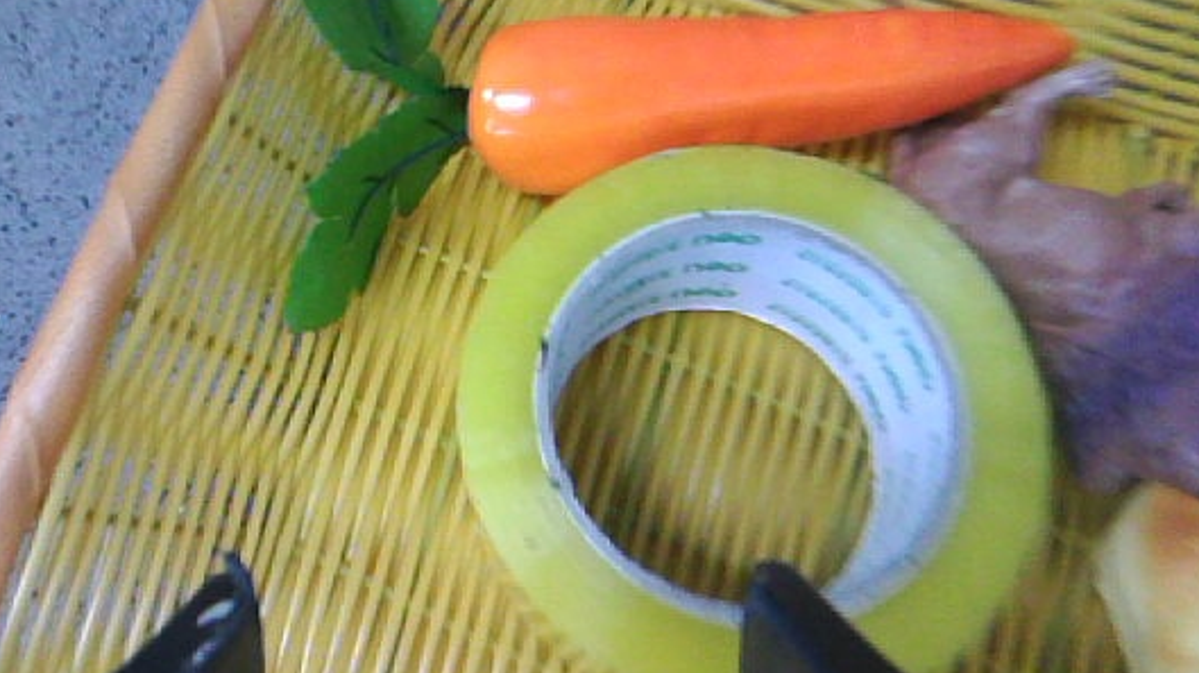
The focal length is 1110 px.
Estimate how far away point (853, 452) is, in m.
0.26
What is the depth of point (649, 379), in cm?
26.7
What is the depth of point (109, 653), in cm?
21.6
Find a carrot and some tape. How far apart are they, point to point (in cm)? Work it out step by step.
Carrot: at (574, 98), depth ≈ 25.0 cm
Tape: at (808, 245), depth ≈ 23.3 cm
Difference across the image ≈ 5.9 cm
Depth difference = 25.0 − 23.3 = 1.7 cm
Total distance = √(difference across the image² + depth difference²) = √(5.9² + 1.7²) = 6.1 cm
